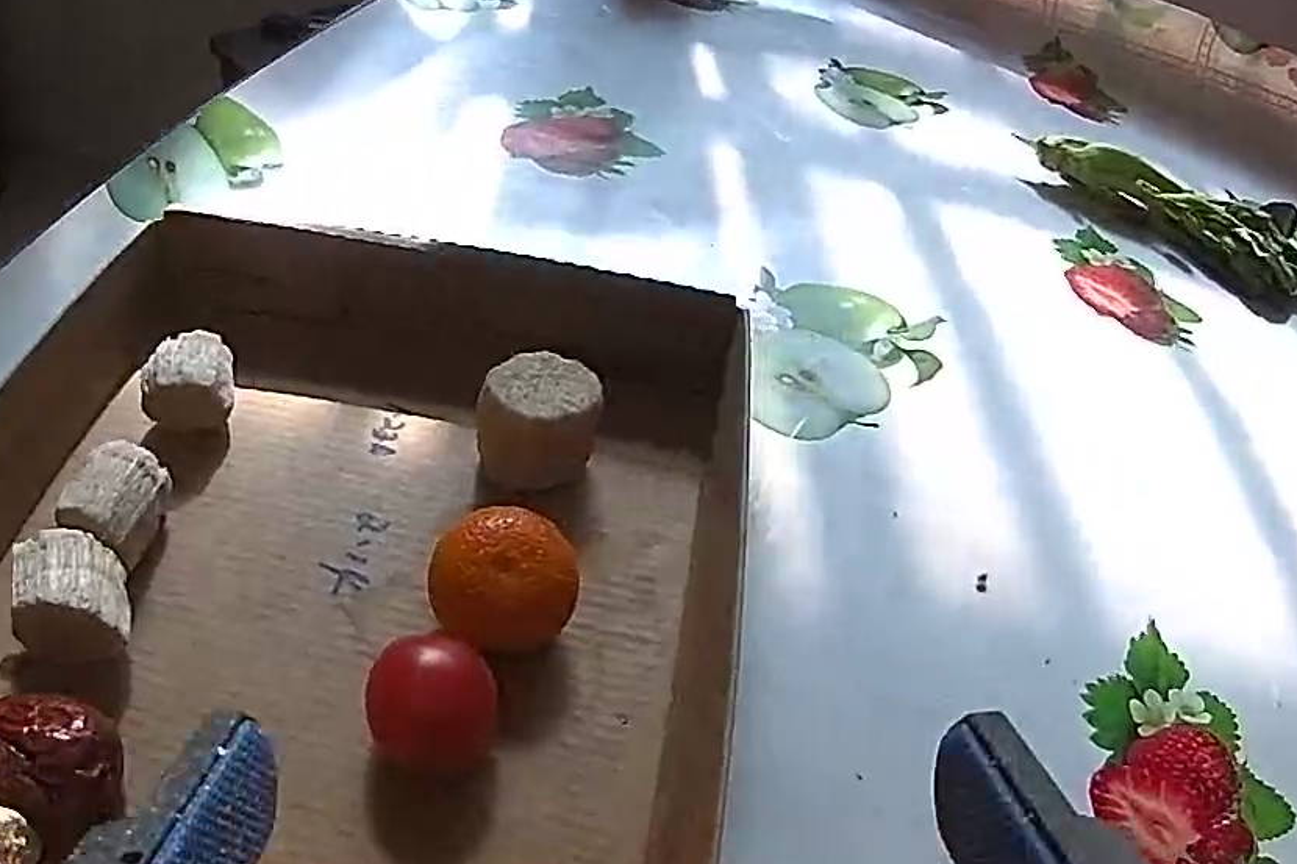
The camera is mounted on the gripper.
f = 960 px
Q1. camera frame is x right, y up, z backward. where is the wrinkled red date, in centimeters?
A1. (-12.1, -6.4, -17.4)

